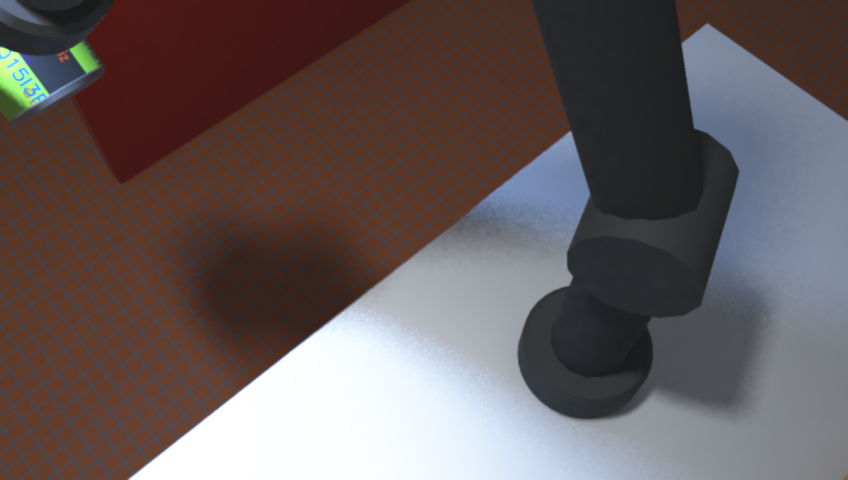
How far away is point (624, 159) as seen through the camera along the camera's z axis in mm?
356

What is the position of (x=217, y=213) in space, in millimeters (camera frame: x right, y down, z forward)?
(-380, -49, 1498)

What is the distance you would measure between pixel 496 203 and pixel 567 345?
166 mm

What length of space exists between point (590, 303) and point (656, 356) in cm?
15.4

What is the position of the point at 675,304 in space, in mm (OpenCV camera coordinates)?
(127, 33, 411)

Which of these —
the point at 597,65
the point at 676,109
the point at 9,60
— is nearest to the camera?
the point at 597,65

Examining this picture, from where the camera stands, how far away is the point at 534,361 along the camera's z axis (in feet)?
1.83

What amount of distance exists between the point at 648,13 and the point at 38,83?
0.40m

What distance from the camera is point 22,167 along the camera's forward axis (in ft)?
5.04

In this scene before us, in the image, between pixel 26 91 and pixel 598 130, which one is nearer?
pixel 598 130

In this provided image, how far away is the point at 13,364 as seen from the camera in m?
1.34

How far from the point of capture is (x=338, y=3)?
160.9cm

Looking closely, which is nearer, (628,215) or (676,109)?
(676,109)

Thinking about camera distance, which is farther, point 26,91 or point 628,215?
point 26,91

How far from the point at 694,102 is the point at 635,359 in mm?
276

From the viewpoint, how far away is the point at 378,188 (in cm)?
153.6

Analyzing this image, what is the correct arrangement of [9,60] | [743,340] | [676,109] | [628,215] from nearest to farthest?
[676,109]
[628,215]
[9,60]
[743,340]

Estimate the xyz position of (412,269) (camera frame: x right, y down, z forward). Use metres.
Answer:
(-0.009, 0.023, 0.630)

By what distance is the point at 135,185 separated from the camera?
1.52 metres

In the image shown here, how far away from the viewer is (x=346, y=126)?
160.6 centimetres

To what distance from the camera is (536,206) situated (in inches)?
26.09

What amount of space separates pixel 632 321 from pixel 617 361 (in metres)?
0.07

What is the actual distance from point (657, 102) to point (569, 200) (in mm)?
335
